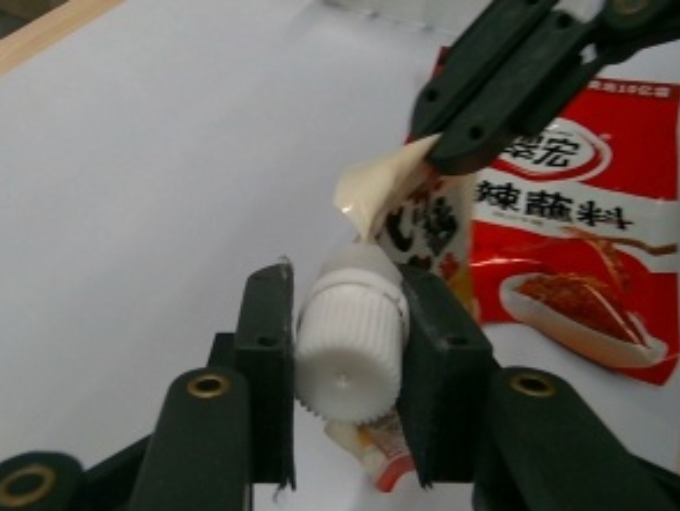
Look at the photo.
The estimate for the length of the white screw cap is 3.5 cm.
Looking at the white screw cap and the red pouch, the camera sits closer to the white screw cap.
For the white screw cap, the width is 1.9 cm.
